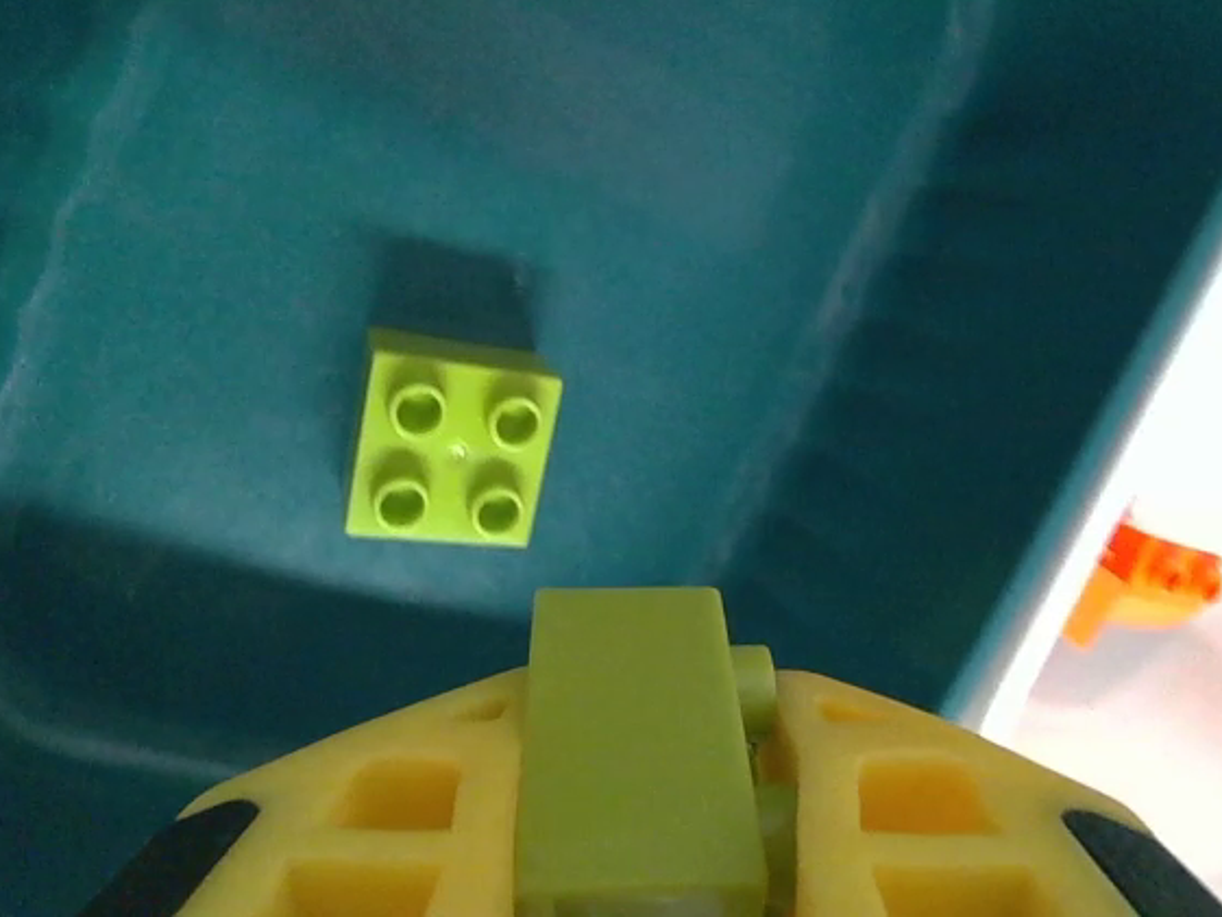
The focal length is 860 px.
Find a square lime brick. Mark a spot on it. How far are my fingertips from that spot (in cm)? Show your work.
Where the fingertips would meet: at (659, 714), depth ≈ 9.4 cm
Square lime brick: at (454, 436), depth ≈ 14.2 cm
Forward = object depth - fingertip depth = 14.2 - 9.4 = 4.8 cm
Right of the fingertips ≈ -3.4 cm
Down from the fingertips ≈ -2.8 cm
Total distance = sqrt(forward^2 + right^2 + down^2) = sqrt(4.8^2 + (-3.4)^2 + (-2.8)^2) = 6.5 cm
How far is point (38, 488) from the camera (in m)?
0.138
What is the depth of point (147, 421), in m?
0.141
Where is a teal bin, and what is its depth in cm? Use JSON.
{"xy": [1103, 133], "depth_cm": 15.1}
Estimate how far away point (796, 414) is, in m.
0.184
